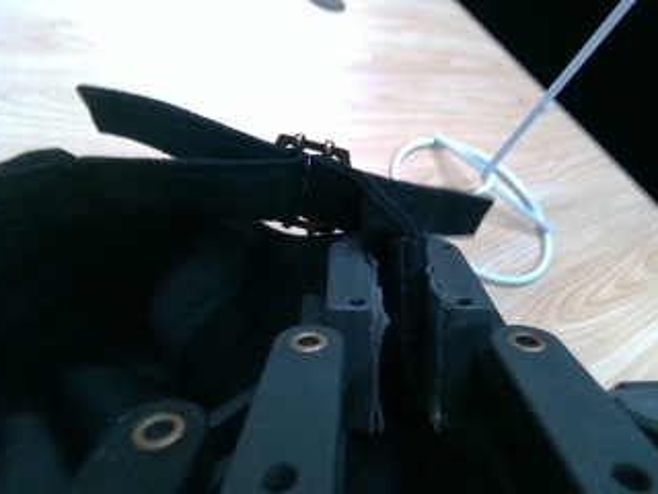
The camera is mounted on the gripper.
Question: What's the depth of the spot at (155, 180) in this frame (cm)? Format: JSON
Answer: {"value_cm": 10.9}

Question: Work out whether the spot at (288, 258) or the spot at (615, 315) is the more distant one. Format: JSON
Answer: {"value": "spot at (615, 315)"}

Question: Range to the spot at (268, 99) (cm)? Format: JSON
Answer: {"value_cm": 31.7}

